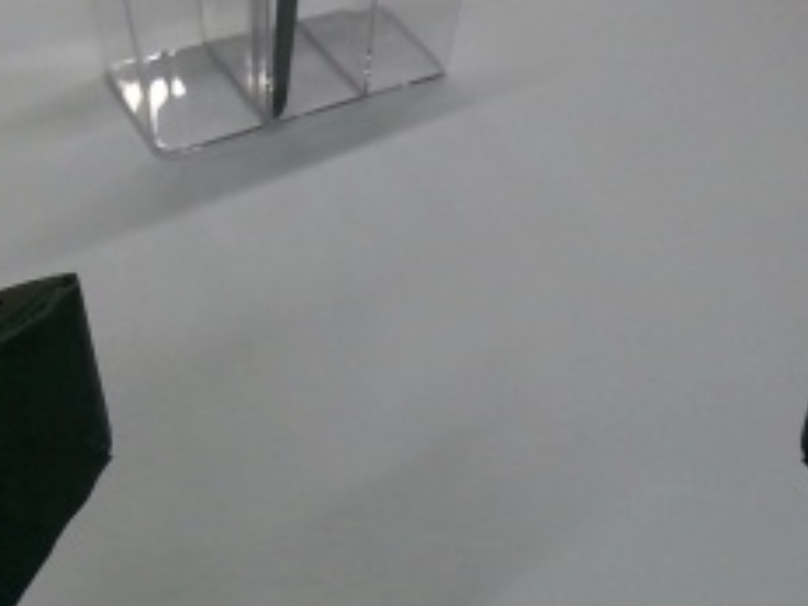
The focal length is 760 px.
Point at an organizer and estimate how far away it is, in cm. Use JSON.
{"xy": [250, 43], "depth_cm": 24.9}
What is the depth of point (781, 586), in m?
0.203
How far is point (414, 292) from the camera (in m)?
0.246
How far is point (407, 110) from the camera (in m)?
0.300
